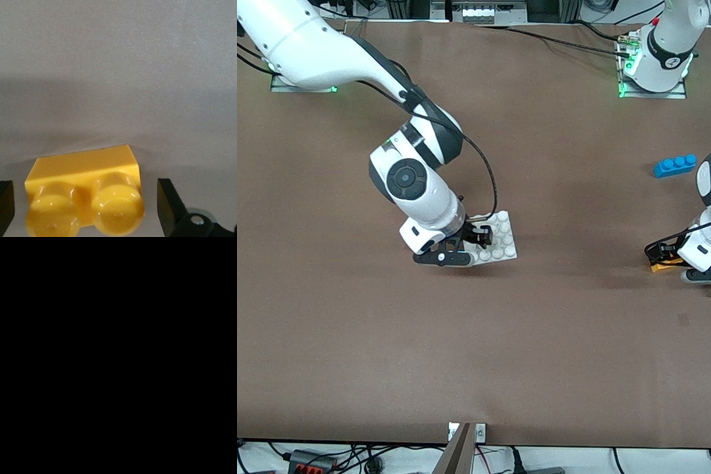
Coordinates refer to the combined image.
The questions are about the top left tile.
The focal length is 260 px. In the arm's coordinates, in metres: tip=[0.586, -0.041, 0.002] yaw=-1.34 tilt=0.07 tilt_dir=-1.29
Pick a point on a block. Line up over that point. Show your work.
Block: at (84, 192)
Spot straight below the gripper: (86, 186)
Gap right in the picture ≈ -0.001 m
Gap up in the picture ≈ 0.008 m (measured in the arm's xy plane; from this camera angle, the point appears below the landing spot)
Picture right, in the arm's axes = (cos(yaw), sin(yaw)) = (cos(-1.34), sin(-1.34)) = (0.229, -0.973)
Picture up, in the arm's axes = (-sin(yaw), cos(yaw)) = (0.973, 0.229)
Move = gap right × picture right + gap up × picture up = -0.001 × (0.229, -0.973) + 0.008 × (0.973, 0.229) = (0.008, 0.003) m
Goal = tip + move = (0.586, -0.041) + (0.008, 0.003) = (0.594, -0.038) m
Distance to move = √(0.008² + 0.003²) = 0.009 m
Lined up to begin with (within 0.02 m)? 0.009 < 0.02, so yes
